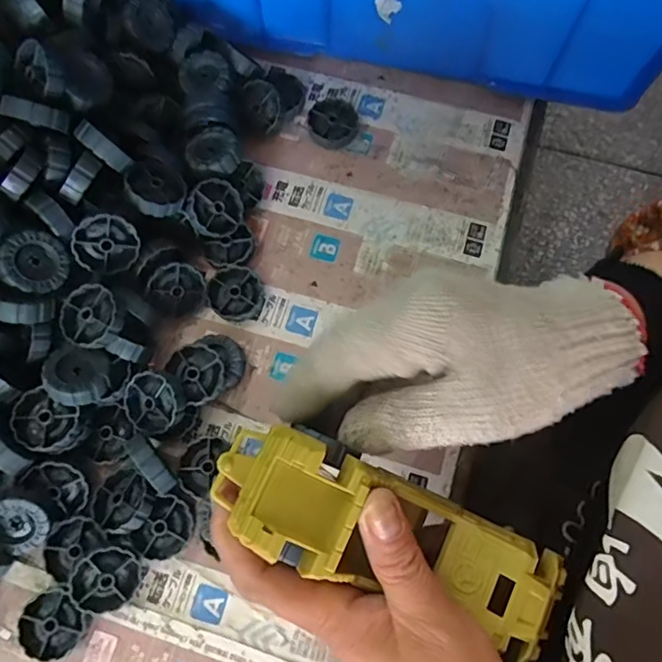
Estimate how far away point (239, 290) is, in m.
0.371
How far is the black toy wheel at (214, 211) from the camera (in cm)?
37.3
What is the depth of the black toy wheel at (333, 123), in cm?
41.2
